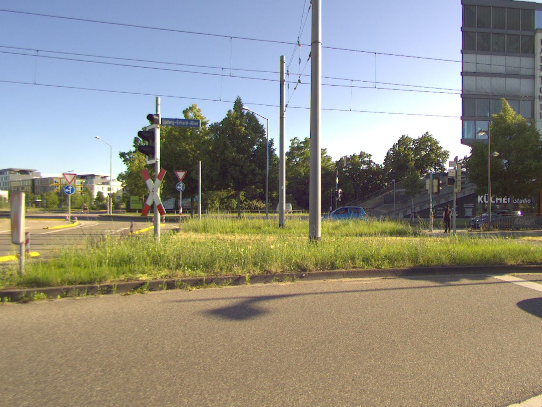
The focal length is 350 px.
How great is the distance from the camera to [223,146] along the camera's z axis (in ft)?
115

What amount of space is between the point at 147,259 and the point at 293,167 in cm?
6933

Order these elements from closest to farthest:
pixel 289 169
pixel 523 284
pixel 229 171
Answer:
pixel 523 284
pixel 229 171
pixel 289 169

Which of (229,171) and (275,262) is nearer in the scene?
(275,262)

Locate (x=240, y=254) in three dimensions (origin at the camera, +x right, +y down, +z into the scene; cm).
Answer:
(-59, 96, 705)

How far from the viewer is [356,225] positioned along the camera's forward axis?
17.9 metres

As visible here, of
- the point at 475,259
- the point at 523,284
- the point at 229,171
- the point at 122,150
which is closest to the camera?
the point at 523,284

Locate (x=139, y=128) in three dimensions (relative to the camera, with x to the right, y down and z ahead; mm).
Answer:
(-23289, -12806, 65287)

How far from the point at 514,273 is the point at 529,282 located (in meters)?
0.72

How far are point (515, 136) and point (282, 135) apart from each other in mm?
24964

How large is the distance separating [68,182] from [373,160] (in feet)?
212

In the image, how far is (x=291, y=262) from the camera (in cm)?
687

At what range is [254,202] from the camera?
65832 millimetres

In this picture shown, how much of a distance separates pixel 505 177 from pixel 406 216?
1018cm

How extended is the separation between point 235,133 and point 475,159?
2351 centimetres

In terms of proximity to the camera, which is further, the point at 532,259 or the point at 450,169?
the point at 450,169

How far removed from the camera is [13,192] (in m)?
5.67

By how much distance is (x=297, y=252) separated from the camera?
24.0ft

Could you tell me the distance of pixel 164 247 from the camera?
6.78 metres

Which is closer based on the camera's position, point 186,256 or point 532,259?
point 186,256

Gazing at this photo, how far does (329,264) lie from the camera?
680cm

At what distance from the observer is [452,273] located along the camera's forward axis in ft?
22.3

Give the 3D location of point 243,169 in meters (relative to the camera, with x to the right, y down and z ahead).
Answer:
(-2.70, -3.27, 35.95)
